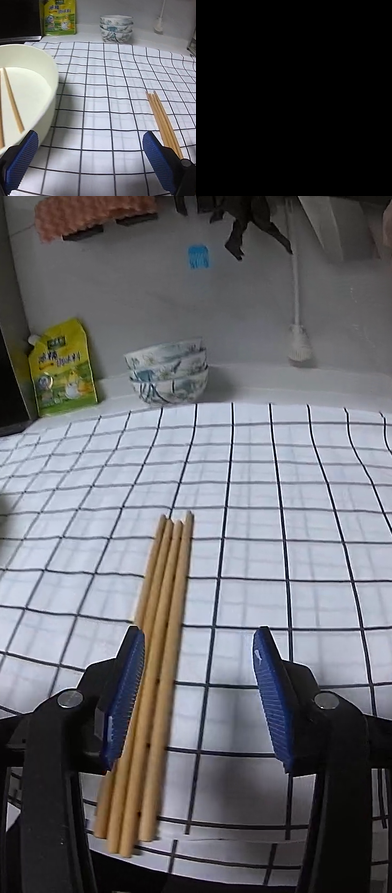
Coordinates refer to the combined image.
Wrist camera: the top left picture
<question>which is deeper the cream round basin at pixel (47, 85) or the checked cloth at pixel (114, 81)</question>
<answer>Probably the checked cloth.</answer>
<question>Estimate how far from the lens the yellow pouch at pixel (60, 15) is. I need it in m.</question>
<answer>Roughly 0.485 metres from the viewpoint.</answer>
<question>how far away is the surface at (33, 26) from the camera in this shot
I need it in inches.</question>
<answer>The camera is 18.1 inches from the surface at (33, 26).</answer>
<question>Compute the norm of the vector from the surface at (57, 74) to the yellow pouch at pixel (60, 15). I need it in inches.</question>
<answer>Approximately 16.2 inches.</answer>
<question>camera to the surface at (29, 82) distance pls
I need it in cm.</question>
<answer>Maybe 26.7 centimetres.</answer>
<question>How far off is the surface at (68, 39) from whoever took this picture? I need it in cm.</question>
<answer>Approximately 49.7 centimetres.</answer>
